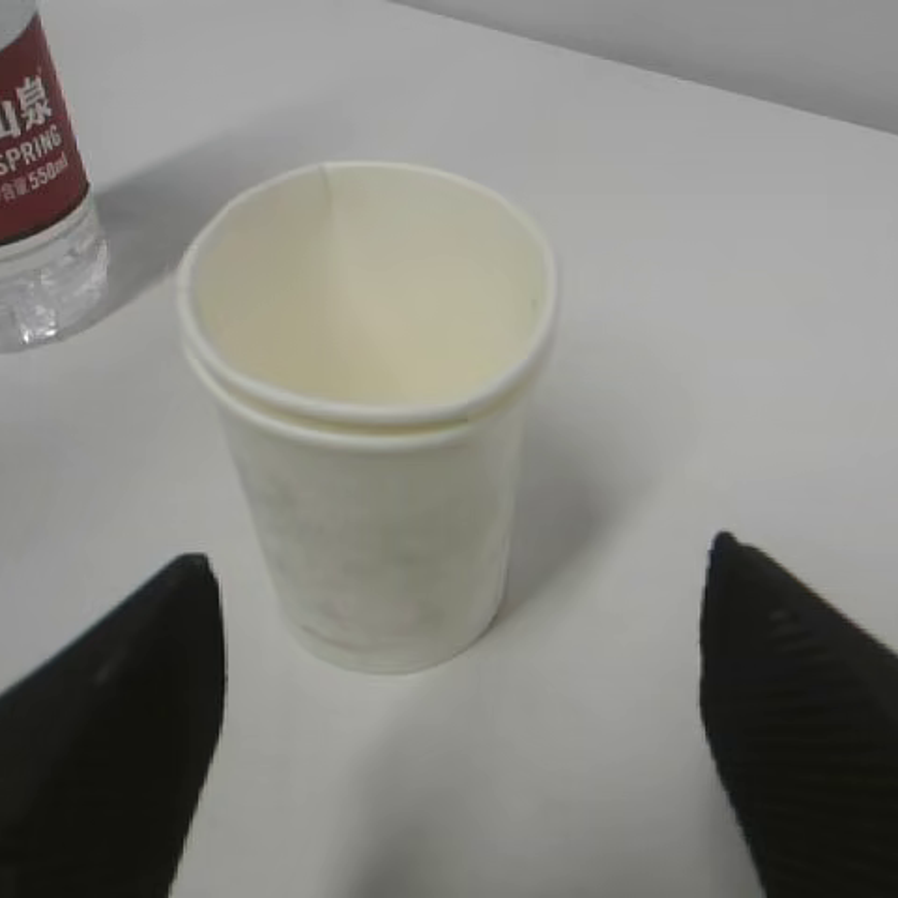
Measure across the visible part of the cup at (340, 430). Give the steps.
True span: about 10.2 cm
Edge pixels: (300, 640), (392, 166)
Span in the image = sqrt((392 - 300)^2 + (640 - 166)^2) = 483 px
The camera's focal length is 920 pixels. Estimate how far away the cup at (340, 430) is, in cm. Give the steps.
Depth = focal length * true span / span in the image = 920 * 10.2 / 483 = 19.4 cm
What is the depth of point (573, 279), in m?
0.312
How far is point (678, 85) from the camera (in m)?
0.435
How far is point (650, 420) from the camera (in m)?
0.258
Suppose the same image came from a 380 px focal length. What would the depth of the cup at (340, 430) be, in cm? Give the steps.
Depth = focal length * true span / span in the image = 380 * 10.2 / 483 = 8.0 cm
